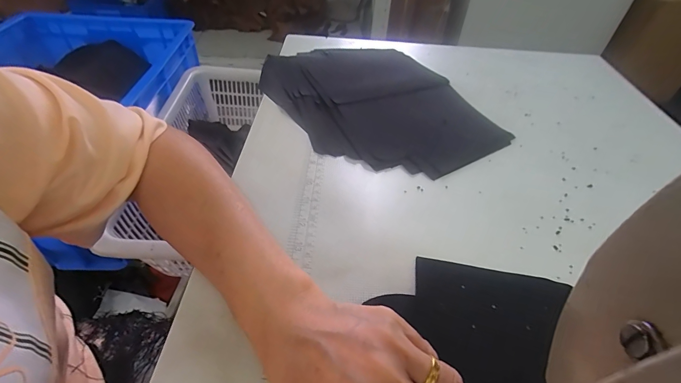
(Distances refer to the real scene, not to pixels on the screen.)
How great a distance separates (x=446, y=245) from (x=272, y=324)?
156 mm

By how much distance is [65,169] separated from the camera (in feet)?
0.71

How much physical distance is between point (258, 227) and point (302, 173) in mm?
109

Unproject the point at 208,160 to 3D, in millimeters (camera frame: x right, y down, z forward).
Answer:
(-107, -25, 274)

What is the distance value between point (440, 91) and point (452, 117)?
0.06 meters

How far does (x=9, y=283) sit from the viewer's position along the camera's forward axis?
19.2 centimetres

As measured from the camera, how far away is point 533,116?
0.42 meters

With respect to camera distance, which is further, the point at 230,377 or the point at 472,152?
the point at 472,152

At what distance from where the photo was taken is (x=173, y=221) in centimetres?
24.1

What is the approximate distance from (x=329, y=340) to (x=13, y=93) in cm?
22.8

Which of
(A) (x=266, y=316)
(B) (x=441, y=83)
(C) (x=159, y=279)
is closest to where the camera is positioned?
(A) (x=266, y=316)

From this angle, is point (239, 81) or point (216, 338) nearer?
point (216, 338)

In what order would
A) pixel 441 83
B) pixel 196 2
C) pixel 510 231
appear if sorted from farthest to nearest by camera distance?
pixel 196 2
pixel 441 83
pixel 510 231

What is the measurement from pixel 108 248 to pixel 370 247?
1.057 ft

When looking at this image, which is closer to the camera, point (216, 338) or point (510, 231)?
point (216, 338)

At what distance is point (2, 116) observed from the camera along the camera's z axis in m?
0.19

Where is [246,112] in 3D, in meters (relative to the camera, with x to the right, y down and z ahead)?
(-0.210, -0.175, 0.752)

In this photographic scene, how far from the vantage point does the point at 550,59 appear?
574 mm

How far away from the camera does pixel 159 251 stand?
0.40 meters

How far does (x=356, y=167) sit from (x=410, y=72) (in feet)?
0.74

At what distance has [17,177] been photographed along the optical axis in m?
0.20

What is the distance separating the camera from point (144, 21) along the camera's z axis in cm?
74.0

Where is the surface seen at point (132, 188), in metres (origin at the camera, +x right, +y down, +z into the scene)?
(-0.158, -0.002, 0.257)
